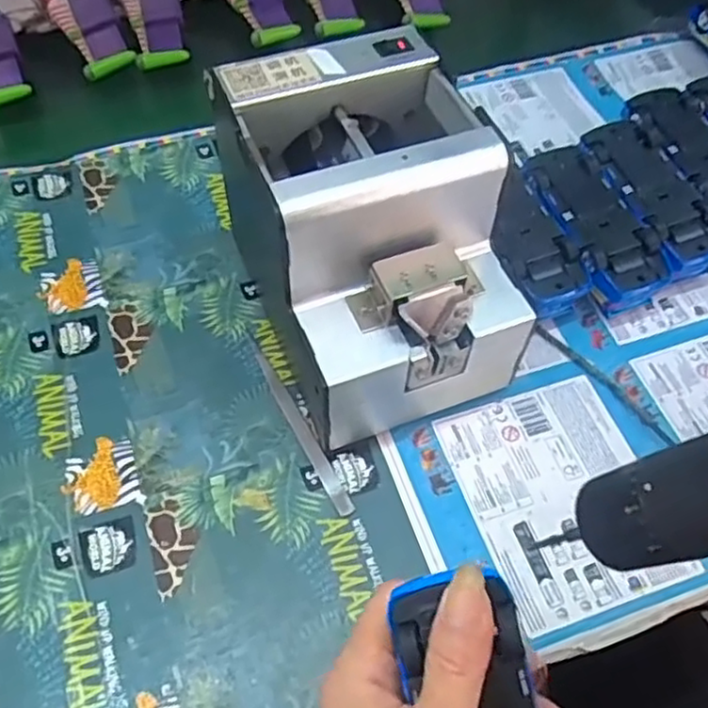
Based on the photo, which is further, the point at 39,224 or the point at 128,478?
the point at 39,224

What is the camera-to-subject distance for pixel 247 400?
0.425 metres

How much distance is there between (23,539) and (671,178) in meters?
0.480

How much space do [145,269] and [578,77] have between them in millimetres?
421

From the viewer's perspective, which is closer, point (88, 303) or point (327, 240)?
point (327, 240)

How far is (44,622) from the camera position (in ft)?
1.147

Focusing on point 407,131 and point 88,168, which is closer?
point 407,131

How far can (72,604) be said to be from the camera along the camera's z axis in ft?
1.165

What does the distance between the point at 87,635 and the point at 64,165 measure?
0.356m

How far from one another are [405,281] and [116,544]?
8.39 inches

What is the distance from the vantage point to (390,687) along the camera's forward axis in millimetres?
271

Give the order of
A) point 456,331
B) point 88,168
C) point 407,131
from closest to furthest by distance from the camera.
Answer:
point 456,331 → point 407,131 → point 88,168

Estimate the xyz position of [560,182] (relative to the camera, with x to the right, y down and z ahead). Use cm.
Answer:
(14.6, -12.1, 48.1)

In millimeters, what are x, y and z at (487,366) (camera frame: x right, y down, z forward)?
(81, 8, 413)

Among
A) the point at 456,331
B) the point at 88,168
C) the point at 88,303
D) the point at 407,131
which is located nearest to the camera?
the point at 456,331

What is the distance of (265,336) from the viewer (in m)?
0.449

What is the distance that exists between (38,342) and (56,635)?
0.609ft

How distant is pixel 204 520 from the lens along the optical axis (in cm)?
38.1

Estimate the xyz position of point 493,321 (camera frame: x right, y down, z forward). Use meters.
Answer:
(0.078, -0.018, 0.378)

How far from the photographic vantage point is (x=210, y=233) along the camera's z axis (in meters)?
0.499

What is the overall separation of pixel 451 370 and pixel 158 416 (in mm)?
181

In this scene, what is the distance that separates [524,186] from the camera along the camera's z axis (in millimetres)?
477

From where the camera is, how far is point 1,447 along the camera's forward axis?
401 millimetres
